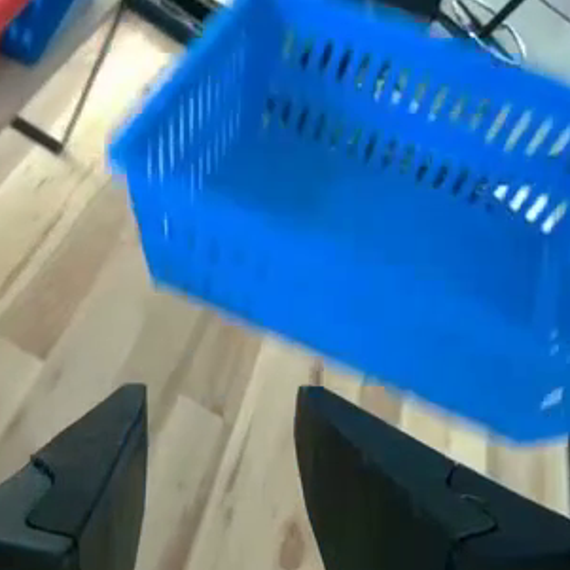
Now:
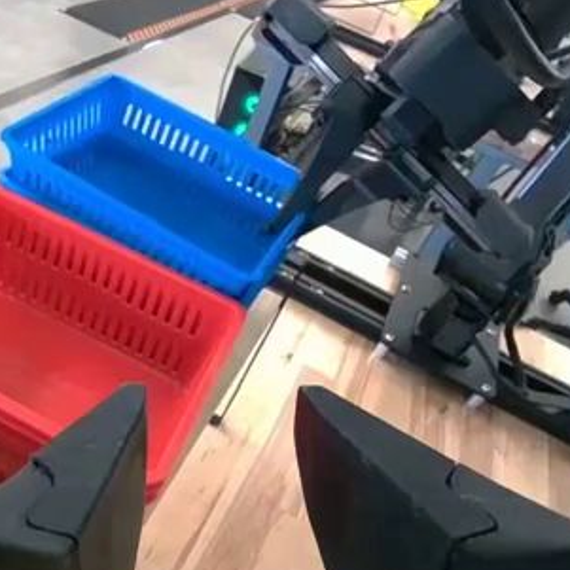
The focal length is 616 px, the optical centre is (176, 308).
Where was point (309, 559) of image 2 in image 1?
[145, 288]
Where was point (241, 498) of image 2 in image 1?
[78, 227]
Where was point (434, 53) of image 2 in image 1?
out of view
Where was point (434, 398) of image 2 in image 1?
hidden
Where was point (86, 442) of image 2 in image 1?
on the gripper
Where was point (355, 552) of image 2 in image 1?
on the gripper
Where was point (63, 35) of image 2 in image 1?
out of view
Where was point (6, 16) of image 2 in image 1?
out of view
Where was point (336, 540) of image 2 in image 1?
on the gripper
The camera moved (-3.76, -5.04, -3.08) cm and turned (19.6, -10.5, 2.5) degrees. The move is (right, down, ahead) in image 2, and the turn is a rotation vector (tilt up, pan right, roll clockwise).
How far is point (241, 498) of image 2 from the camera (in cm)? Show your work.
Same point in image 1: (78, 227)
Lens distortion: small
Corrected for the turn = (78, 227) rotated by (-19.6, 10.5, -2.5) degrees = (193, 442)
Shift in y = 442 − 498 = -56 px
Pixels from centre = 442 − 308 = 134 px
Depth = (focal length × move down − pixels from centre × move ahead) / shift = (616 × (-5.04) − 134 × (-3.08)) / (-56) = (-3104.64 − (-412.72)) / (-56) = -2691.92 / (-56) = 48.1 cm
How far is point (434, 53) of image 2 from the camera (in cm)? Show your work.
Same point in image 1: out of view, so can't triangulate
Estimated depth ≈ 31.0 cm
